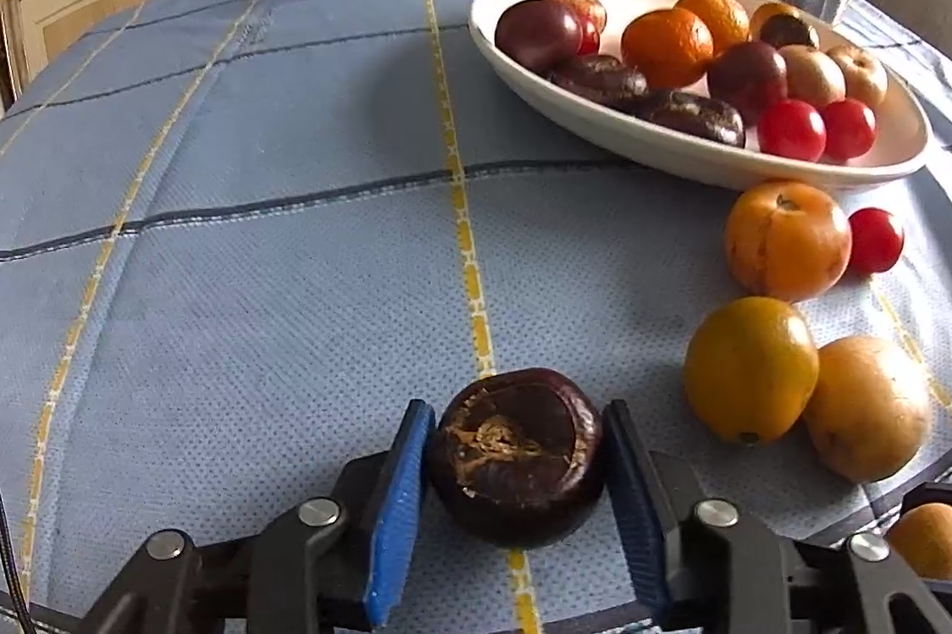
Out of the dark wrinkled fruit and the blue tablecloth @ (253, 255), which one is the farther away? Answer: blue tablecloth
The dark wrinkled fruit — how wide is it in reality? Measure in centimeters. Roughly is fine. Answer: 4
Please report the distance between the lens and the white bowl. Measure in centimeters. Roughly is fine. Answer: 16
